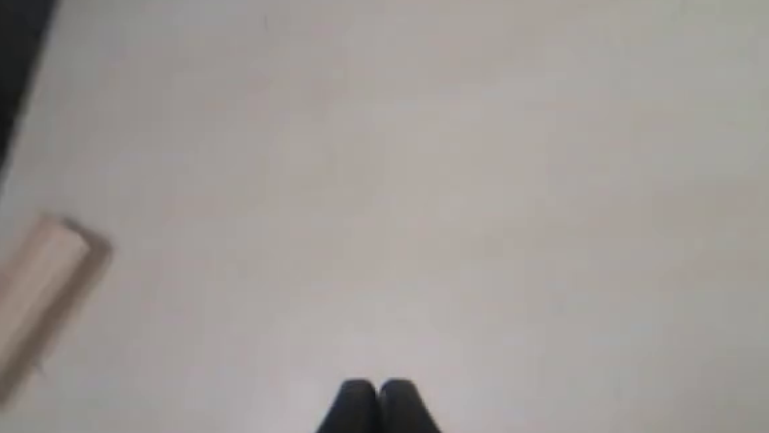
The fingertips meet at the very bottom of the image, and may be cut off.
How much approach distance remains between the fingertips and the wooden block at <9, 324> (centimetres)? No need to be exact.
23 cm
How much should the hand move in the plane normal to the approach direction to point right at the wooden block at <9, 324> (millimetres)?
left: 207 mm and down: 98 mm
